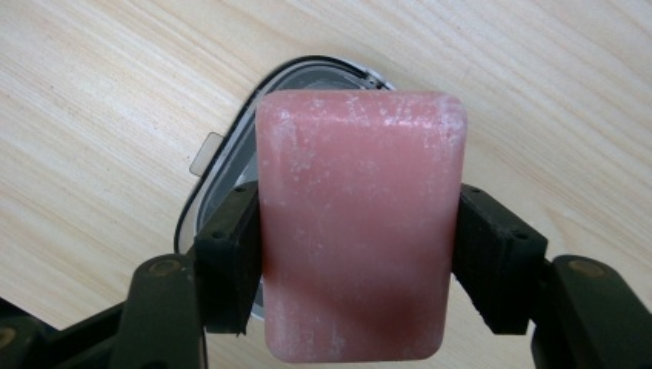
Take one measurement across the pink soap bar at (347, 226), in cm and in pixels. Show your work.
Physical size: about 4.9 cm
Opposite edges: (262, 226), (454, 226)
Size in the image = 454 - 262 = 192 px
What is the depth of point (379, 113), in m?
0.075
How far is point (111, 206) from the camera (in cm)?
21.1
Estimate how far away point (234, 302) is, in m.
0.073
